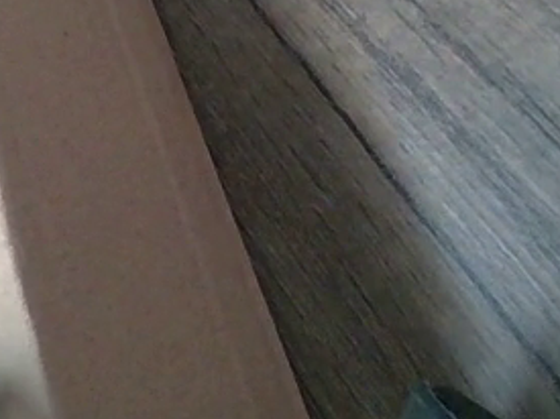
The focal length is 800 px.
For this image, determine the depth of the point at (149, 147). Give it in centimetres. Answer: About 12.7 cm.
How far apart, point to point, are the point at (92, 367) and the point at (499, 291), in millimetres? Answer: Just about 56 mm.
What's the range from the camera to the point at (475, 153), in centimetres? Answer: Roughly 11.8 cm from the viewpoint.
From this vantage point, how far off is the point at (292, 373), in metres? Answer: Somewhere near 0.130 m.
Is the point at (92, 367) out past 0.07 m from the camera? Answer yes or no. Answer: yes
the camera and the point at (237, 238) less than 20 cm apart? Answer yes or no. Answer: yes
